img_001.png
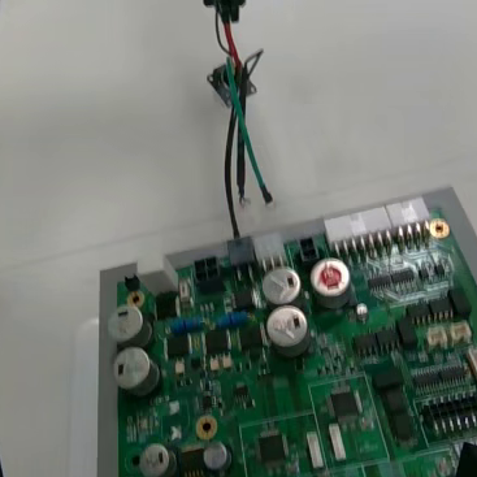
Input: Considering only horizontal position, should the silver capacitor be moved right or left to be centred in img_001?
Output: left
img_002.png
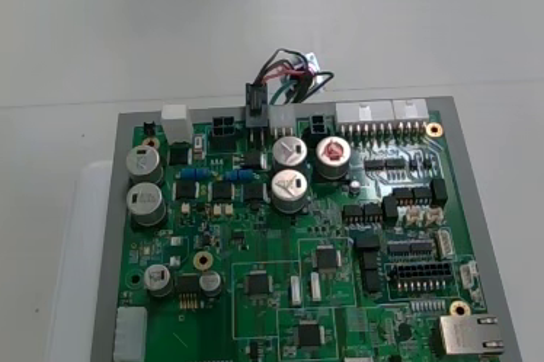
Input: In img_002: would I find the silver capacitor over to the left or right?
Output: left
